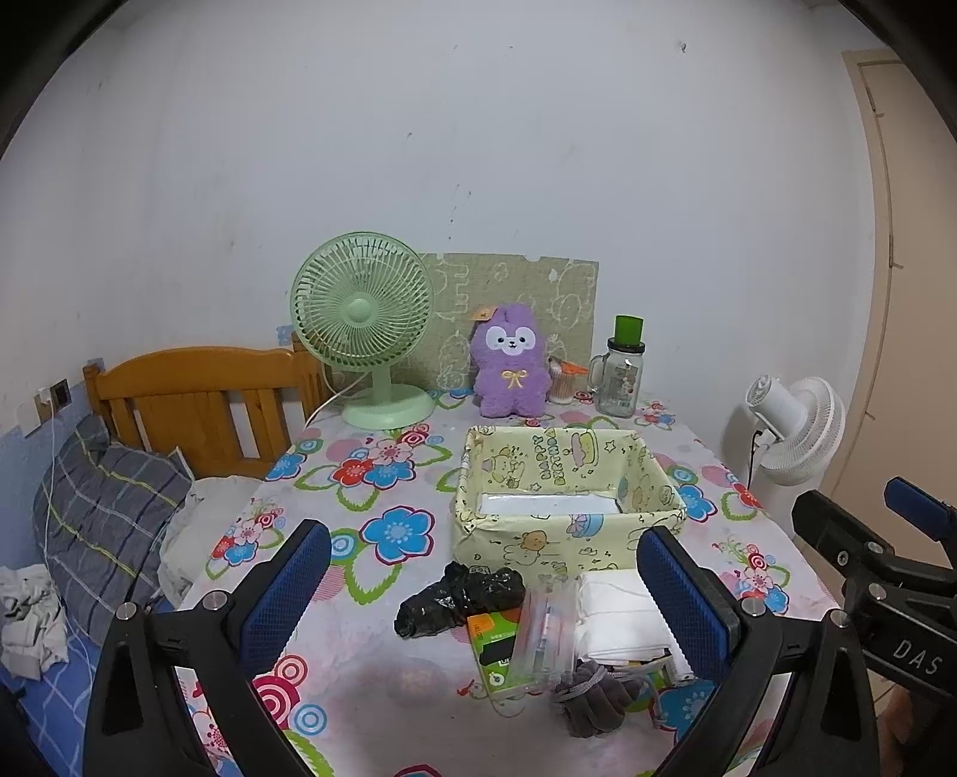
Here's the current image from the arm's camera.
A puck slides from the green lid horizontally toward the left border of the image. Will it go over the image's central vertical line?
yes
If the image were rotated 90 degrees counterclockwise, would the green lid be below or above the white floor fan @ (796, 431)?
below
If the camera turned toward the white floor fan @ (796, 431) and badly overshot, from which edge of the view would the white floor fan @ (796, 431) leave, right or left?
left
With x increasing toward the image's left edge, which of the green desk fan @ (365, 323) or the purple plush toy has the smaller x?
the purple plush toy
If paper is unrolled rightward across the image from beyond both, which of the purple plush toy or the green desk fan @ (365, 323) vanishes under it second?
the purple plush toy
